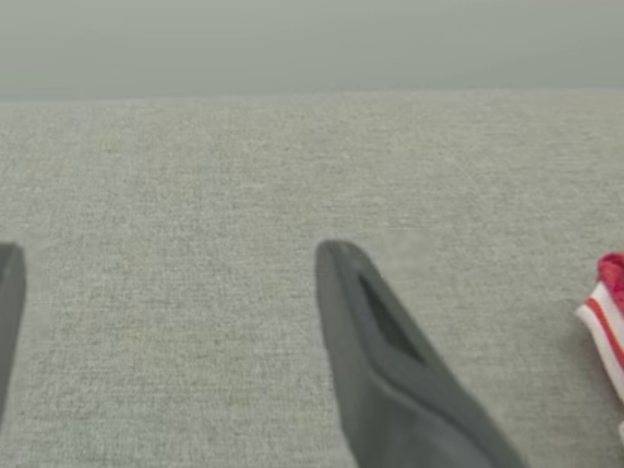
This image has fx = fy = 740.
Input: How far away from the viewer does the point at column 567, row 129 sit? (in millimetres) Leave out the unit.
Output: 411
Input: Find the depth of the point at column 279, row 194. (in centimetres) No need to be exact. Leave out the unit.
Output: 33
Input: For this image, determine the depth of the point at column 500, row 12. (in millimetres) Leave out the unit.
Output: 666
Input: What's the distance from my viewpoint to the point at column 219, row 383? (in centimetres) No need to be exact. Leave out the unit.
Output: 24
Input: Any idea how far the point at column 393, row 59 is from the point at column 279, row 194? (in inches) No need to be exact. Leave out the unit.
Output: 15
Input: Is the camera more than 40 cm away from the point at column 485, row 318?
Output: No
